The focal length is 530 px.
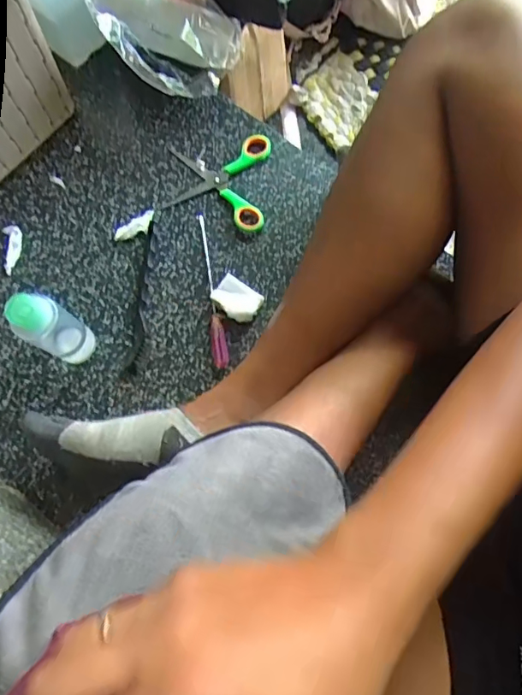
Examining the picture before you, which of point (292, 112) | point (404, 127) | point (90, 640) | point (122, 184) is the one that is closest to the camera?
point (90, 640)

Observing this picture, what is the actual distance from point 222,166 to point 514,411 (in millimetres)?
480

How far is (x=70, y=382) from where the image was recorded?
581 mm

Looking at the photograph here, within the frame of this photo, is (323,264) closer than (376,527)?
No

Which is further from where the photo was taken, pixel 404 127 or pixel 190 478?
pixel 404 127

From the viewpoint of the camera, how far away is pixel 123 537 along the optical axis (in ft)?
1.06

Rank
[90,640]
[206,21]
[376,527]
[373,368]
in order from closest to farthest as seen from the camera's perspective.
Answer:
[90,640] < [376,527] < [373,368] < [206,21]

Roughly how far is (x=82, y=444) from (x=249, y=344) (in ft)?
0.66

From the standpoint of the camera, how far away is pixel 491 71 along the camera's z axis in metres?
0.41

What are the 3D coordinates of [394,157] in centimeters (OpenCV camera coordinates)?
(11.6, -16.4, 45.1)

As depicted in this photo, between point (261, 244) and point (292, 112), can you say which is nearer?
point (261, 244)

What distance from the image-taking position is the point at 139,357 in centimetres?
58.5

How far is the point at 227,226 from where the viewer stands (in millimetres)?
616

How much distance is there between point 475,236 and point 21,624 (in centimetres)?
46.3

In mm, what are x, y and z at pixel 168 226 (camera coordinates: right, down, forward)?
(-107, -140, 619)

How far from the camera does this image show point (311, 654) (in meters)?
0.20

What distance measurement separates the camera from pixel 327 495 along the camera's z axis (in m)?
0.41

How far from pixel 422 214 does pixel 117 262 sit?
340 millimetres

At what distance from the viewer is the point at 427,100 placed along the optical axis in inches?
17.19

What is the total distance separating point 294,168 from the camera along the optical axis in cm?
63.3

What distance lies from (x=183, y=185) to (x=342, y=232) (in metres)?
0.24

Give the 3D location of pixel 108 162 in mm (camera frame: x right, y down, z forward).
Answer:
(-182, -221, 639)

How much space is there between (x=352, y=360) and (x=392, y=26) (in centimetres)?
63.7
